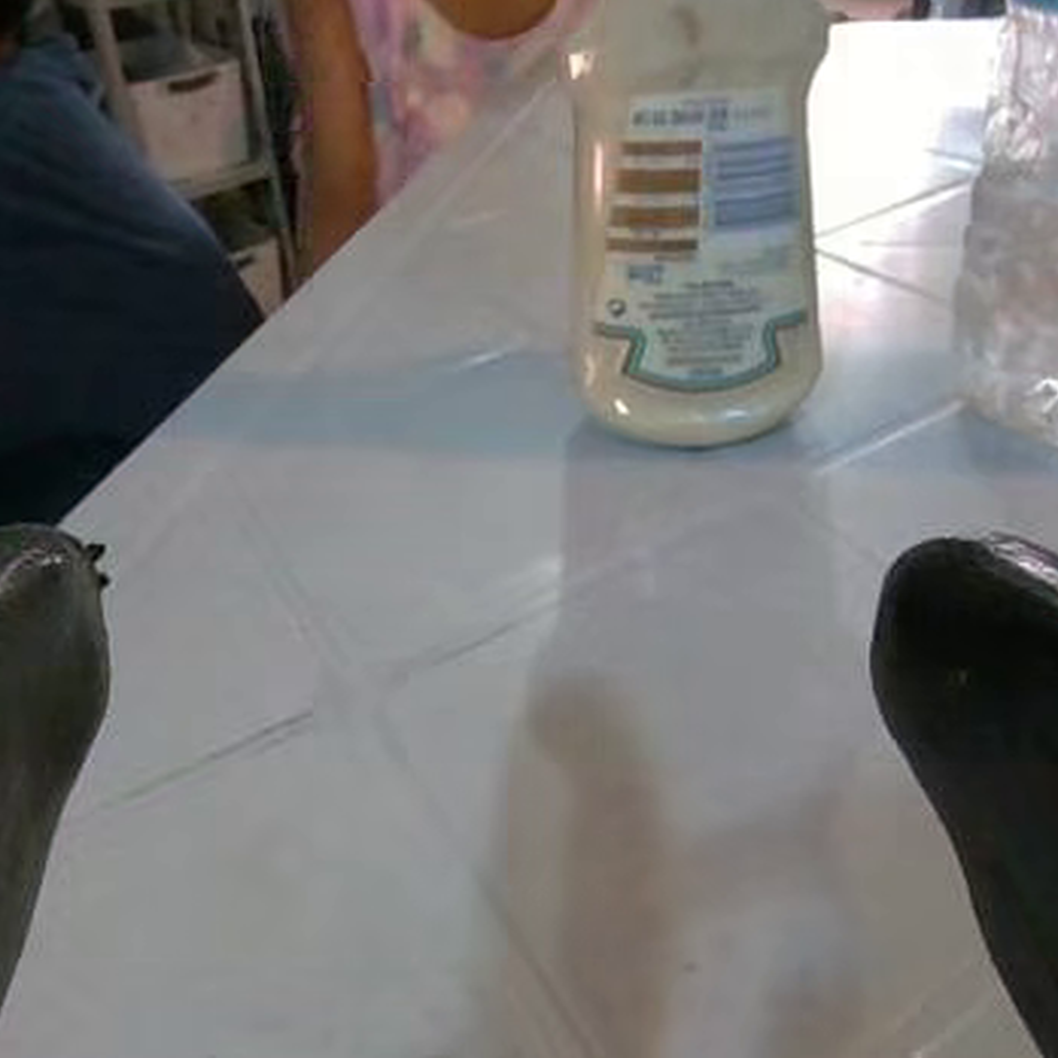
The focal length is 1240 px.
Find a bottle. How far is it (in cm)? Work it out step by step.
Pixel: (697, 345)
Endpoints: (576, 120), (804, 120)
Apparent size = 804 - 576 = 228 px
Physical size: about 4.9 cm
Distance from the camera = focal length * physical size / apparent size = 1240 * 4.9 / 228 = 26.6 cm
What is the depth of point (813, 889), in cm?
18.6
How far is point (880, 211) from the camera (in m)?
0.432
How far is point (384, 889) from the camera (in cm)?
19.5
